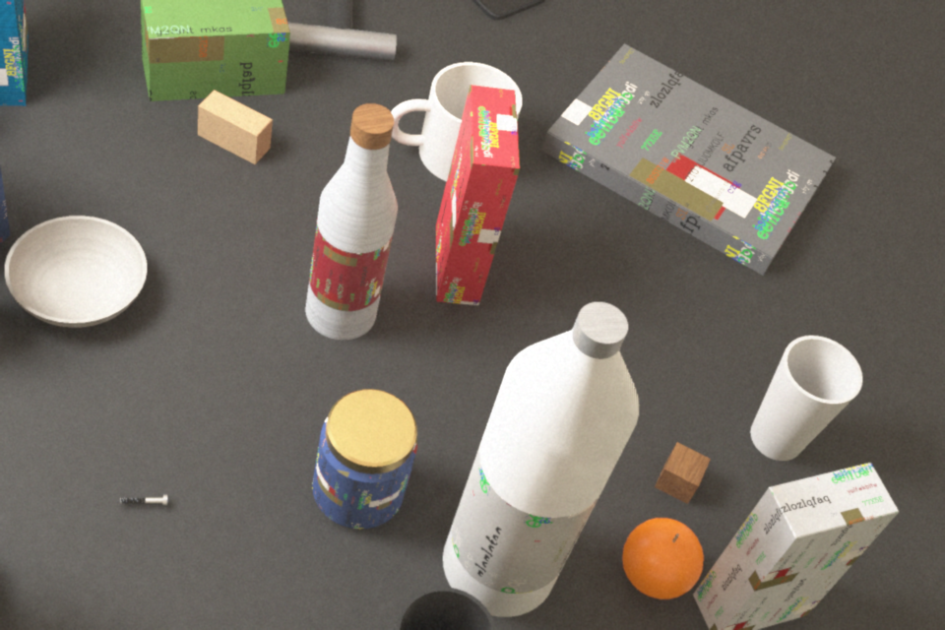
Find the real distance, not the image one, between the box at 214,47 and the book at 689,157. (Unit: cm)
46.0 centimeters
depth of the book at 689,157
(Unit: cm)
129.6 centimeters
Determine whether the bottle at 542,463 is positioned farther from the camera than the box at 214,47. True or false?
false
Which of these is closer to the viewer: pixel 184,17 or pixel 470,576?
pixel 470,576
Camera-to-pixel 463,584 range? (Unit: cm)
98.6 centimeters
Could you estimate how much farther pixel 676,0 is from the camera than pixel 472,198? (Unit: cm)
42.1 centimeters
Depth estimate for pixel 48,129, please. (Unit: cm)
120.5 centimeters
